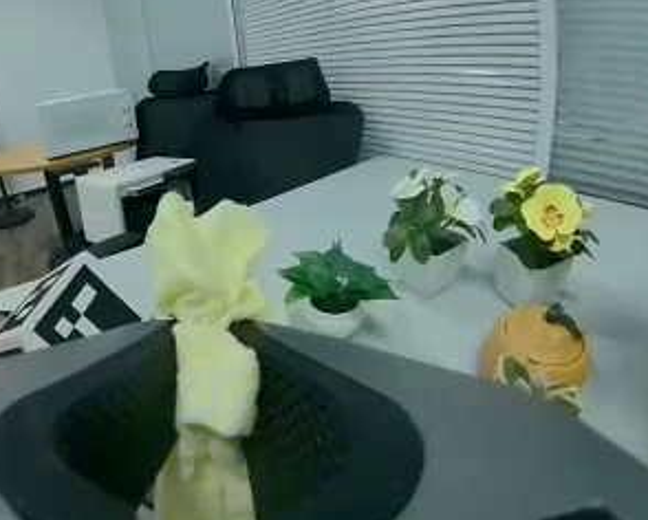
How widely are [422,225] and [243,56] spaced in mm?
1188

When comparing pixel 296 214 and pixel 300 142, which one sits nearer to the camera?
pixel 296 214

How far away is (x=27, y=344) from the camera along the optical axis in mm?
122

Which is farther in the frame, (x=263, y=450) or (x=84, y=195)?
(x=84, y=195)

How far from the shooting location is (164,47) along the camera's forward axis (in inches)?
61.18

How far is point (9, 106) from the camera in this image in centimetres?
179.5

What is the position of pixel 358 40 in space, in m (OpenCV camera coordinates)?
(0.136, -0.611, 0.850)

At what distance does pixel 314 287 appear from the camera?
34.9 centimetres

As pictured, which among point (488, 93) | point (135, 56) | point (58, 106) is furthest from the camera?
point (135, 56)

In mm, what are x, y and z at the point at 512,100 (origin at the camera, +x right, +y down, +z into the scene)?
(446, -322, 700)

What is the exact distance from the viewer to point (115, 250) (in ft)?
2.121

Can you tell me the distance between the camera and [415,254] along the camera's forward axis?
1.268 ft

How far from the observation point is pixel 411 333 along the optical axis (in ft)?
1.298

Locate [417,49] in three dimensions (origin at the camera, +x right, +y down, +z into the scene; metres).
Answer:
(0.273, -0.510, 0.769)

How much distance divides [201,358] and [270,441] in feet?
0.108

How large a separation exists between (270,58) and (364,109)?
45.4 cm

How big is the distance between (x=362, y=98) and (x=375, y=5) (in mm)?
269

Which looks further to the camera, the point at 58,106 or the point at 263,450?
the point at 58,106

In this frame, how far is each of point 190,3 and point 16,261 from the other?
6.005 feet

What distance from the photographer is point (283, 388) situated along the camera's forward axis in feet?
0.307

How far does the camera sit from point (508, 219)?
379 mm

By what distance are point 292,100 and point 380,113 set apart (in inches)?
10.36

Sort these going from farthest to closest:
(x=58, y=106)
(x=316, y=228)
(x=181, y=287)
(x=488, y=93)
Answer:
1. (x=58, y=106)
2. (x=488, y=93)
3. (x=316, y=228)
4. (x=181, y=287)
